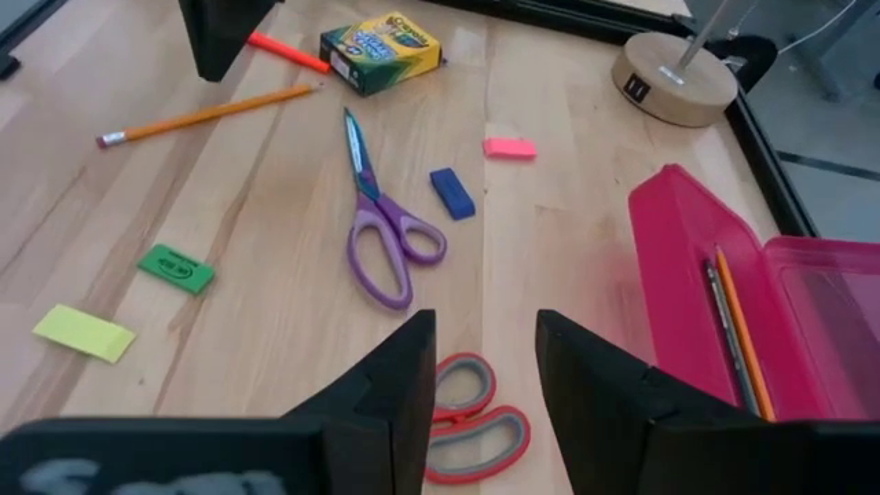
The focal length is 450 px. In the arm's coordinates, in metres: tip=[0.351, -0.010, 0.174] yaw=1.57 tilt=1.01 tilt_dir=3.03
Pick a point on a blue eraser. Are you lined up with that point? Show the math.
Blue eraser: pixel (447, 186)
Going straight down, the gripper lands at: (405, 470)
Offset right in the image: about 0.024 m
Offset up in the image: about 0.217 m
Image right, in the arm's axes = (cos(yaw), sin(yaw)) = (cos(1.57), sin(1.57)) = (0.001, 1.000)
Image up, in the arm's axes = (-sin(yaw), cos(yaw)) = (-1.000, 0.001)
Move = offset right * image right + offset up * image up = 0.024 * (0.001, 1.000) + 0.217 * (-1.000, 0.001) = (-0.217, 0.024) m
Target = tip + move = (0.351, -0.010) + (-0.217, 0.024) = (0.134, 0.014) m
Distance to move = sqrt((-0.217)^2 + 0.024^2) = 0.218 m
Lined up (within 0.02 m)? 0.218 >= 0.02, so no
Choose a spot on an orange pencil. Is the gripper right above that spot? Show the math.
Orange pencil: pixel (135, 132)
Going straight down, the gripper lands at: (405, 470)
Offset right in the image: about -0.227 m
Offset up in the image: about 0.232 m
Image right, in the arm's axes = (cos(yaw), sin(yaw)) = (cos(1.57), sin(1.57)) = (0.001, 1.000)
Image up, in the arm's axes = (-sin(yaw), cos(yaw)) = (-1.000, 0.001)
Move = offset right * image right + offset up * image up = -0.227 * (0.001, 1.000) + 0.232 * (-1.000, 0.001) = (-0.232, -0.227) m
Target = tip + move = (0.351, -0.010) + (-0.232, -0.227) = (0.119, -0.237) m
Distance to move = sqrt((-0.232)^2 + (-0.227)^2) = 0.325 m
Lined up (within 0.02 m)? 0.325 >= 0.02, so no
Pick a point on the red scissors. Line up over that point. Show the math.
Red scissors: pixel (469, 425)
Going straight down, the gripper lands at: (405, 470)
Offset right in the image: about 0.036 m
Offset up in the image: about 0.024 m
Image right, in the arm's axes = (cos(yaw), sin(yaw)) = (cos(1.57), sin(1.57)) = (0.001, 1.000)
Image up, in the arm's axes = (-sin(yaw), cos(yaw)) = (-1.000, 0.001)
Move = offset right * image right + offset up * image up = 0.036 * (0.001, 1.000) + 0.024 * (-1.000, 0.001) = (-0.024, 0.036) m
Target = tip + move = (0.351, -0.010) + (-0.024, 0.036) = (0.327, 0.026) m
Distance to move = sqrt((-0.024)^2 + 0.036^2) = 0.043 m
Lined up before the move (within 0.02 m)? 0.043 >= 0.02, so no
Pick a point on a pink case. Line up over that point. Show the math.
Pink case: pixel (807, 279)
Going straight down, the gripper lands at: (405, 470)
Offset right in the image: about 0.341 m
Offset up in the image: about 0.157 m
Image right, in the arm's axes = (cos(yaw), sin(yaw)) = (cos(1.57), sin(1.57)) = (0.001, 1.000)
Image up, in the arm's axes = (-sin(yaw), cos(yaw)) = (-1.000, 0.001)
Move = offset right * image right + offset up * image up = 0.341 * (0.001, 1.000) + 0.157 * (-1.000, 0.001) = (-0.157, 0.341) m
Target = tip + move = (0.351, -0.010) + (-0.157, 0.341) = (0.194, 0.331) m
Distance to move = sqrt((-0.157)^2 + 0.341^2) = 0.375 m
Lined up before the move (within 0.02 m)? 0.375 >= 0.02, so no
